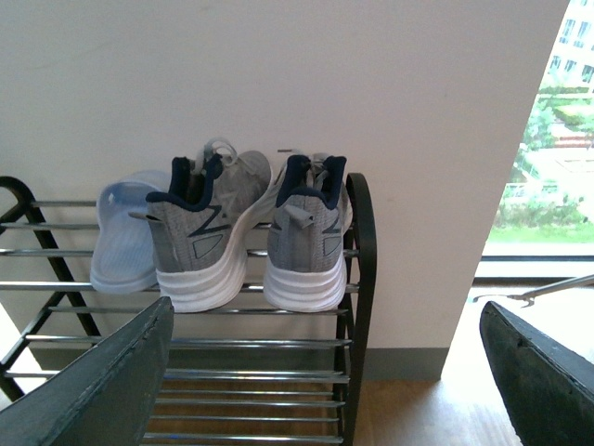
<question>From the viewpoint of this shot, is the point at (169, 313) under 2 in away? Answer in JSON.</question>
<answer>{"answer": false}</answer>
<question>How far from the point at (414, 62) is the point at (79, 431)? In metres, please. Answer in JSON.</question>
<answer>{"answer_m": 0.479}</answer>
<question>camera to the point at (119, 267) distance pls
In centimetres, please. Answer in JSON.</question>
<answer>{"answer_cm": 39.2}</answer>
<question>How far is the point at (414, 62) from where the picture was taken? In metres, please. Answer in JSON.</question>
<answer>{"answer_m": 0.441}</answer>
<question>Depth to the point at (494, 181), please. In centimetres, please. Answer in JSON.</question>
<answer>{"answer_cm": 53.8}</answer>
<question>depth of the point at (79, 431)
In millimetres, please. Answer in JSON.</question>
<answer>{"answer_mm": 63}</answer>
